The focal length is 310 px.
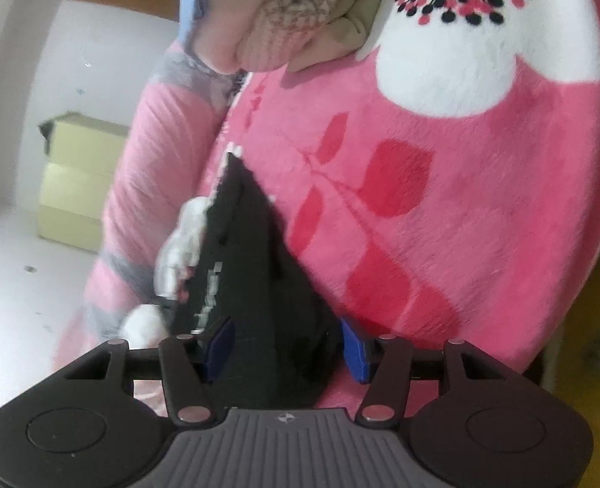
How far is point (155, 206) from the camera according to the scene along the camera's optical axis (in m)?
0.88

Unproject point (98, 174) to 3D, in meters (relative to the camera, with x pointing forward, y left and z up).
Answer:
(2.064, 1.569, 0.554)

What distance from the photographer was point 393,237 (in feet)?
0.52

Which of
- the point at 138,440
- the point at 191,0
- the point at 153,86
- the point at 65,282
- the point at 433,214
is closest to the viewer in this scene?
the point at 138,440

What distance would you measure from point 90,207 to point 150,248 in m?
1.74

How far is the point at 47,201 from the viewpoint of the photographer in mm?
1945

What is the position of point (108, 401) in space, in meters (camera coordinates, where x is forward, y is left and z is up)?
(0.054, 0.042, -0.035)

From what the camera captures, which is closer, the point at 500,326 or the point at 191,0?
the point at 500,326

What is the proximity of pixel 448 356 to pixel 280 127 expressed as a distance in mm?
366

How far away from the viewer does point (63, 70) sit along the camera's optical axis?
73.39 inches

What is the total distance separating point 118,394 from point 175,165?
903 millimetres

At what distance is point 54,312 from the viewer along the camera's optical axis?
1596mm

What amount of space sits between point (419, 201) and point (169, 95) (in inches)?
34.54

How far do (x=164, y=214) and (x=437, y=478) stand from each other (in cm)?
97.7

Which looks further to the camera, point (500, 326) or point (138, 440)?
point (500, 326)

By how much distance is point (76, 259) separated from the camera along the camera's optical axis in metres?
2.12

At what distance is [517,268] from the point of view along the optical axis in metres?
0.12

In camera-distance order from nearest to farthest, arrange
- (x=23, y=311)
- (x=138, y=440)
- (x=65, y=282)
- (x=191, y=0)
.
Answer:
(x=138, y=440), (x=191, y=0), (x=23, y=311), (x=65, y=282)

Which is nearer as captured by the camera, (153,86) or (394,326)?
(394,326)

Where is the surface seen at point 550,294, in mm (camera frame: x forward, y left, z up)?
(103, -108, -21)

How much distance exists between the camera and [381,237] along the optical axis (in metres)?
0.16

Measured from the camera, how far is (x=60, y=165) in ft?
6.28

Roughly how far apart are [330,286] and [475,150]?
112 millimetres
